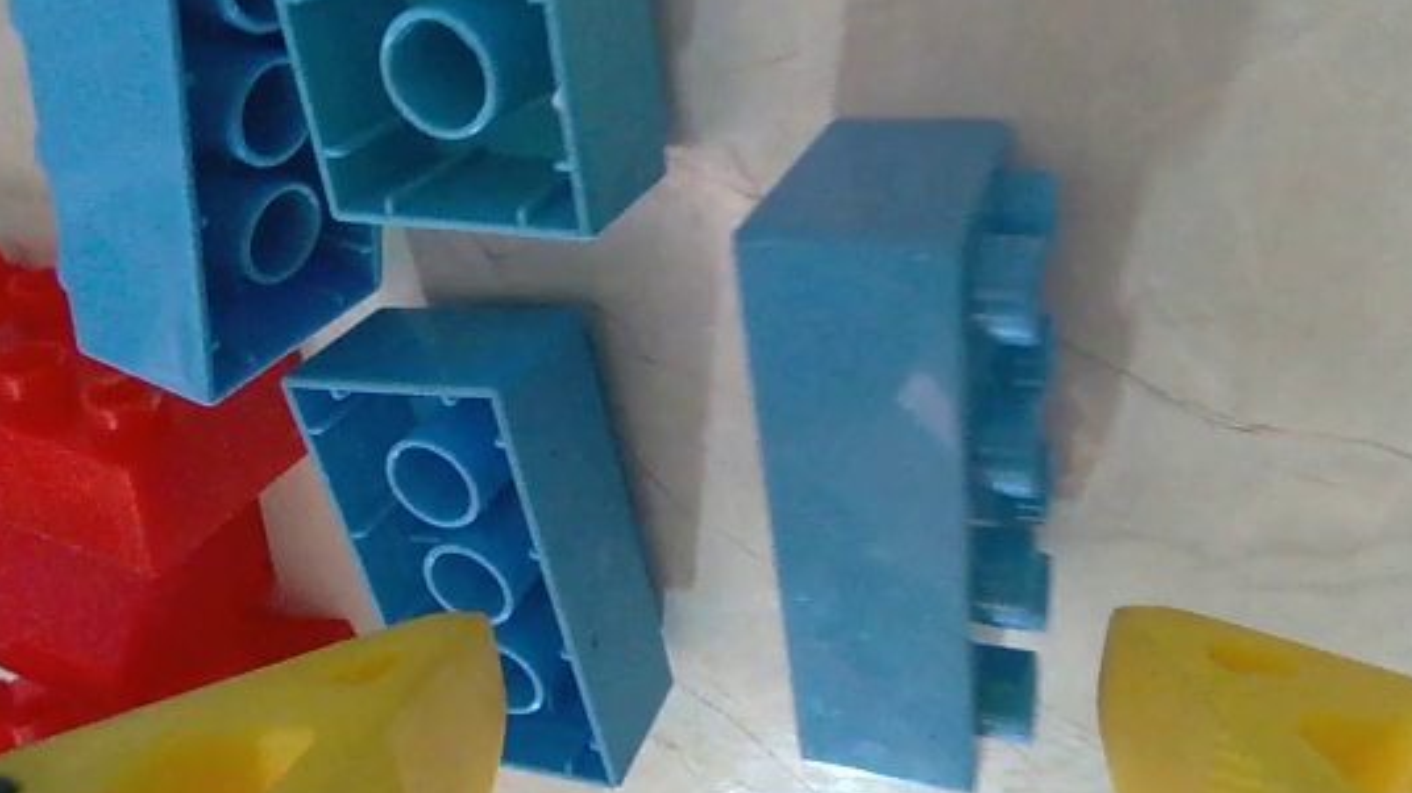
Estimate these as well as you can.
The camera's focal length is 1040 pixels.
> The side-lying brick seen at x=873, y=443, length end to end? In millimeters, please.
68 millimeters
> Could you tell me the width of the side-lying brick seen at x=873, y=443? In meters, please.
0.028 meters
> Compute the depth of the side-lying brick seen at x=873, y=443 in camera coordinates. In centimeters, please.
9.1 centimeters
